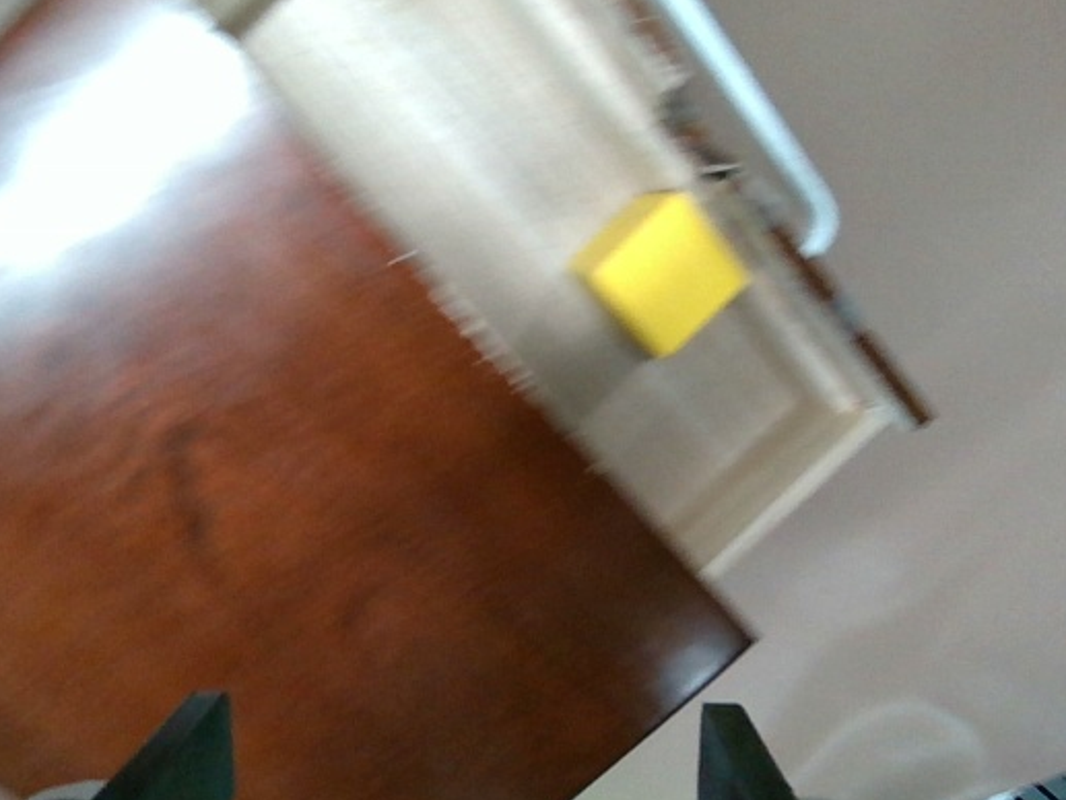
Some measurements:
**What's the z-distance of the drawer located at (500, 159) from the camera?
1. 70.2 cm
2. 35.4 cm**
2.

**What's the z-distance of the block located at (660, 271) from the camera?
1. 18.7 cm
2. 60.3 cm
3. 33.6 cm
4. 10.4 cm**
3.

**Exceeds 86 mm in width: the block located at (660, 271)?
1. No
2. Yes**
1.

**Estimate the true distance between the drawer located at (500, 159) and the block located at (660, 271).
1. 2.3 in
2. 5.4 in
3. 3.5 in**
3.

